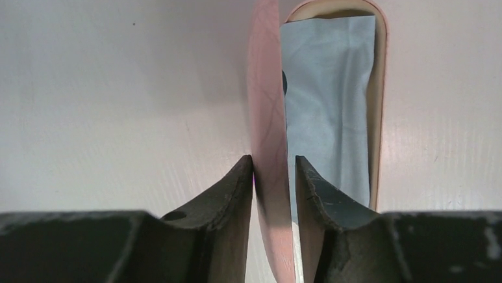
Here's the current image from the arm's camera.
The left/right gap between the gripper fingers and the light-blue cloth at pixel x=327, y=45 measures 1.3in right.
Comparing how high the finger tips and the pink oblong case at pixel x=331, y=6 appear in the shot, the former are lower.
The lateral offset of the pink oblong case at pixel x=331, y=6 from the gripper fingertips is 1.4in right.
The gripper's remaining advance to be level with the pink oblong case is 3.2in.
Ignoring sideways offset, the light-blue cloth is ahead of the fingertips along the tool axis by 2.8in.
